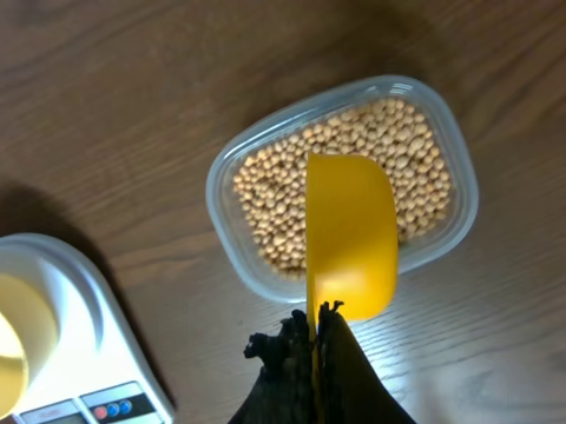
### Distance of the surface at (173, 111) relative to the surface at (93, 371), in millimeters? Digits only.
246

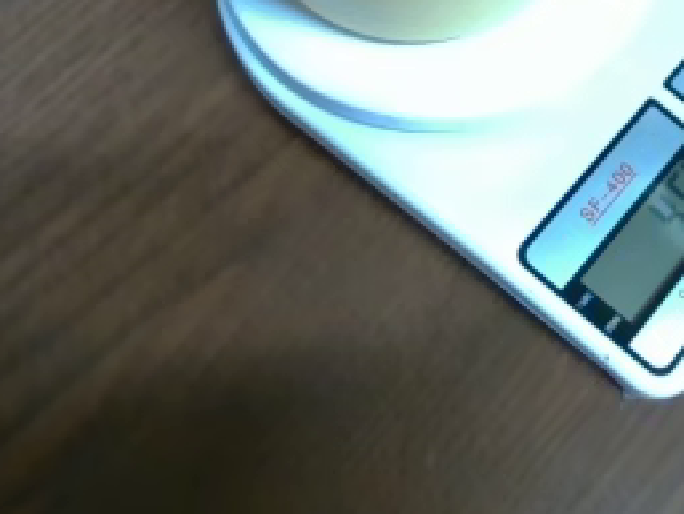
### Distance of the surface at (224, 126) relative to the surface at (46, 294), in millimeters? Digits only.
76

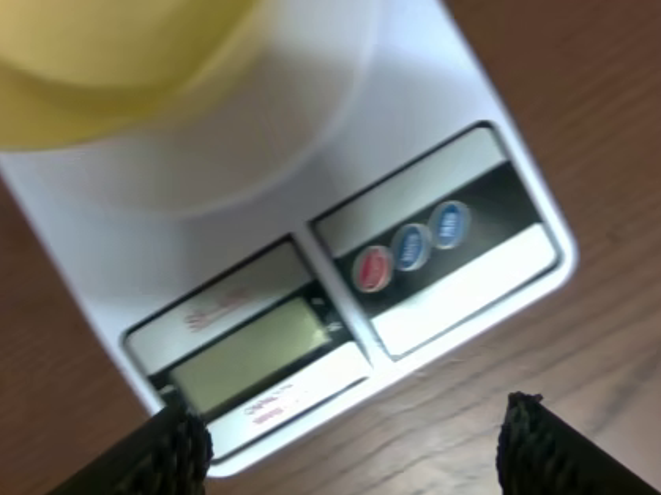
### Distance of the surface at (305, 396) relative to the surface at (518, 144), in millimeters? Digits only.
109

